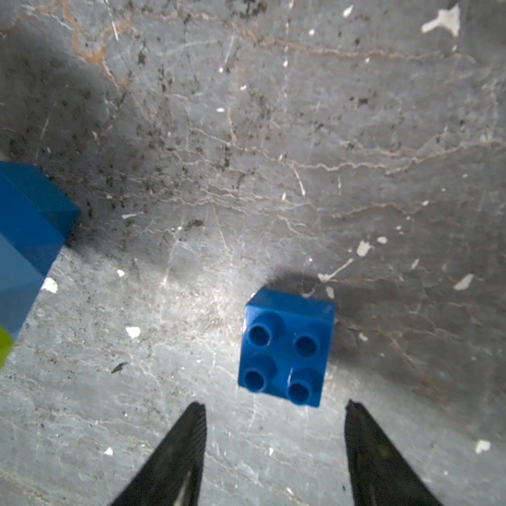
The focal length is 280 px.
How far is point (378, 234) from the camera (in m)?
0.106
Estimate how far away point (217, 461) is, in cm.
14.0
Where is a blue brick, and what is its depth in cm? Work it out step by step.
Pixel: (289, 322)
Endpoints: (242, 339), (328, 355)
Span in pixels = sqrt((328 - 242)**2 + (355 - 339)**2) = 87 px
Real span ~ 3.0 cm
Depth = focal length * real span / span in pixels = 280 * 3.0 / 87 = 9.7 cm
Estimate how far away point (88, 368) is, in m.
0.149
